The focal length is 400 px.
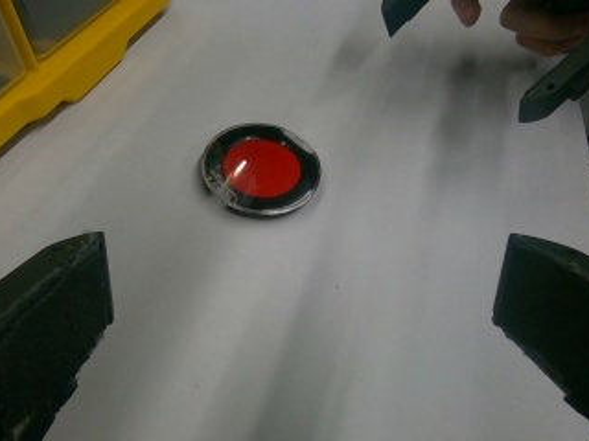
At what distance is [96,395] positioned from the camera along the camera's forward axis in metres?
0.144

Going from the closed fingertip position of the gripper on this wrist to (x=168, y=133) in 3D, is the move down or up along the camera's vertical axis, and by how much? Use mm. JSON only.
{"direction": "up", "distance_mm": 58}

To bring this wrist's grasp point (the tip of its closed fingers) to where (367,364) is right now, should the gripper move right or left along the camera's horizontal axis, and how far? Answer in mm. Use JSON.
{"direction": "right", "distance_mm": 28}

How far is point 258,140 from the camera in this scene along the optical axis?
21.9 centimetres

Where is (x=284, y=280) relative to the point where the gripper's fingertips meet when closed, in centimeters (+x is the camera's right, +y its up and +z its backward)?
(-0.7, -2.0, -7.0)

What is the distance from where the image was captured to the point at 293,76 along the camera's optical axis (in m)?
0.271

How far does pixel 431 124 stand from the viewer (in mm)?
264

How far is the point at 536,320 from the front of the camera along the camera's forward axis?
80 millimetres

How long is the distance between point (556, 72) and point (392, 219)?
98 mm

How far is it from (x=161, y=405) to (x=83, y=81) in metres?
0.185

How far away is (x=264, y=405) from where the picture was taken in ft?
0.502

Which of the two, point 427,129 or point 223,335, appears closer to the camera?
point 223,335

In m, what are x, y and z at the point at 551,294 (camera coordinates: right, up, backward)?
(0.048, -0.014, -0.077)

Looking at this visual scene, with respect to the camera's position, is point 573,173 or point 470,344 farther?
point 573,173

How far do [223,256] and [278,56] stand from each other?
0.545 ft

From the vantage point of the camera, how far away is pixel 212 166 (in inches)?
7.97

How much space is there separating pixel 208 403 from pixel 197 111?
0.165 metres

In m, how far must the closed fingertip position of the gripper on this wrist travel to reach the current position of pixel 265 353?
0.070

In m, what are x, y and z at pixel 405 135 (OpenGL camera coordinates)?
(0.069, 0.053, -0.254)

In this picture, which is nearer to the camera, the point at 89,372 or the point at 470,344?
the point at 89,372

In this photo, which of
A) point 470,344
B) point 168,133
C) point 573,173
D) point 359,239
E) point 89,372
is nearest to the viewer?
point 89,372

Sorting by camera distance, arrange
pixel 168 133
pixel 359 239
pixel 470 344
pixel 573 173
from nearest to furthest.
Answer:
pixel 470 344
pixel 359 239
pixel 168 133
pixel 573 173

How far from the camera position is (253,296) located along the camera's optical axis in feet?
0.581

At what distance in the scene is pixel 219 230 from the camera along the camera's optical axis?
0.636 feet

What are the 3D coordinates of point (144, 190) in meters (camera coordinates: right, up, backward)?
(-0.077, 0.016, -0.200)

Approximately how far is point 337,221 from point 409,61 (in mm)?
162

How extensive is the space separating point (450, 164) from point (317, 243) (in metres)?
0.104
